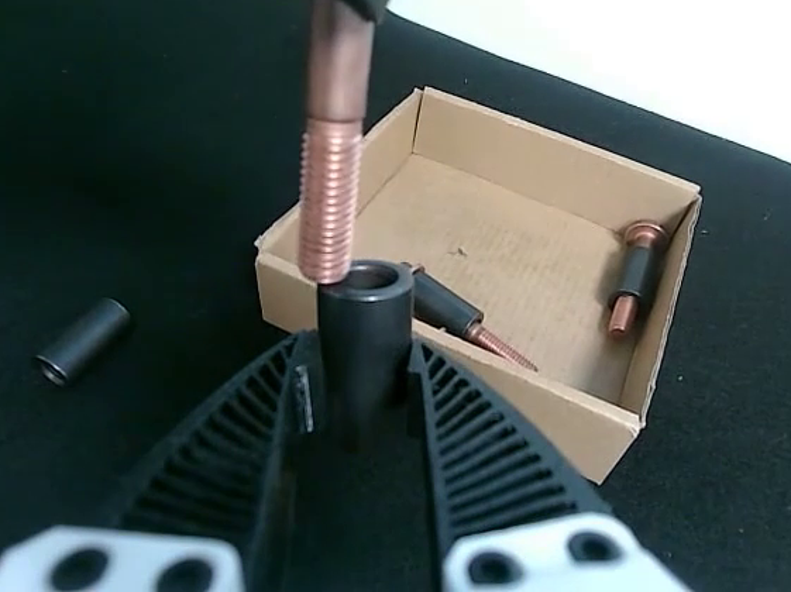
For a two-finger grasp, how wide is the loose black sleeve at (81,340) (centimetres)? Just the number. 1.6
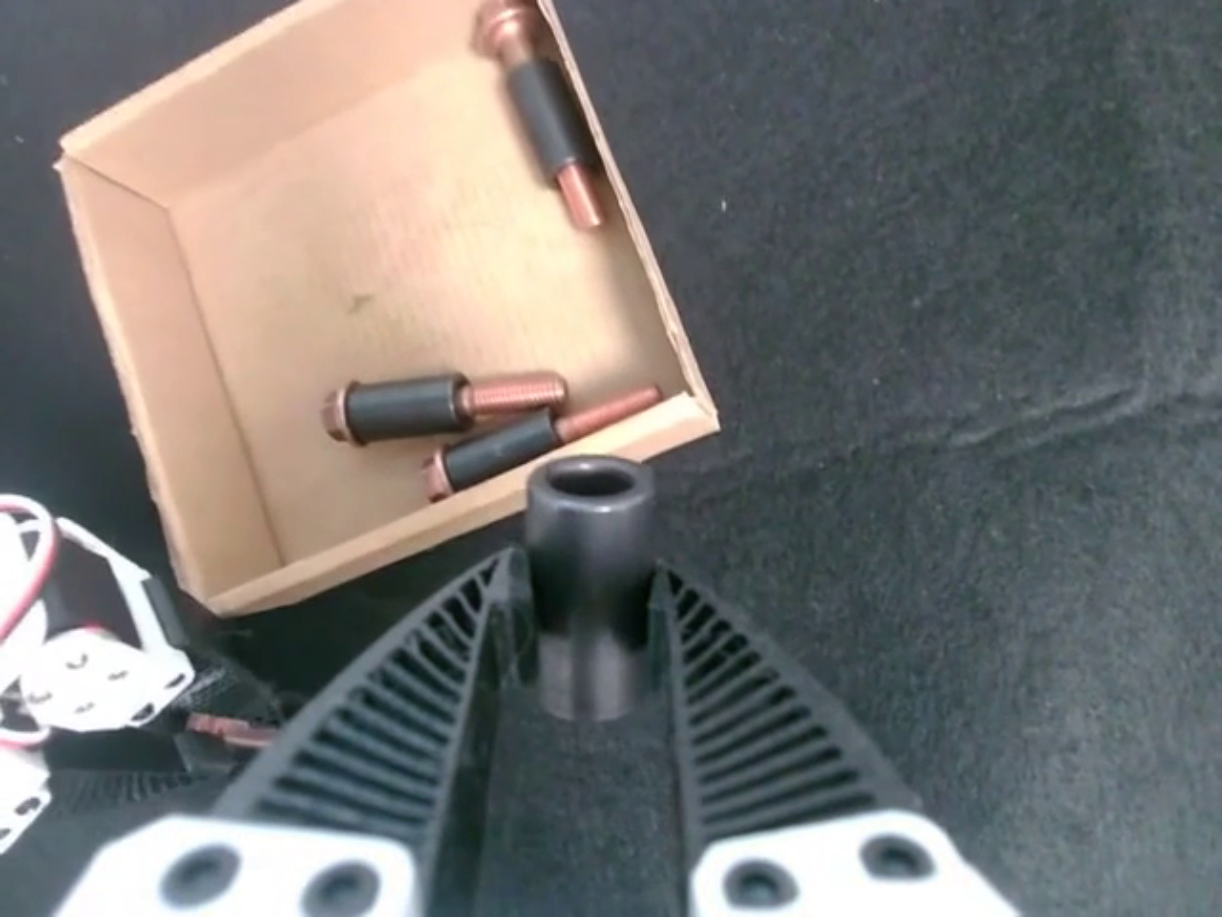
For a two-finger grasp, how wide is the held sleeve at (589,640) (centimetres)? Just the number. 1.7
